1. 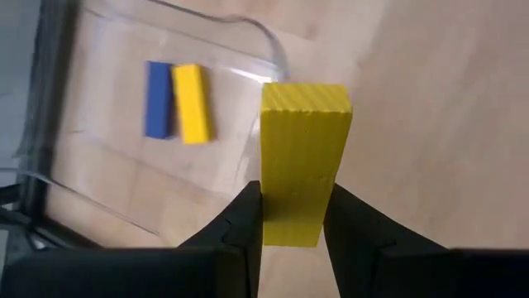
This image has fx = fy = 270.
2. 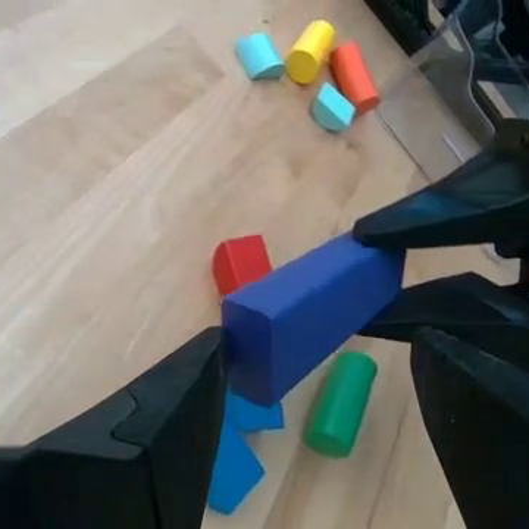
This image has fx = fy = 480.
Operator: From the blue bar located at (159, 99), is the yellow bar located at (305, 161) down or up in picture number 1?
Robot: down
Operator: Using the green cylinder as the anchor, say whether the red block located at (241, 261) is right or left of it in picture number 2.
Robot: left
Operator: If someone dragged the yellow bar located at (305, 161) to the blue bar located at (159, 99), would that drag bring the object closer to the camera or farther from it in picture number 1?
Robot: farther
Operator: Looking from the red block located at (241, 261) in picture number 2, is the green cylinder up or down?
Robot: down
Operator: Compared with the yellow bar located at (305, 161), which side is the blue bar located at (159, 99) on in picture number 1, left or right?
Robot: left
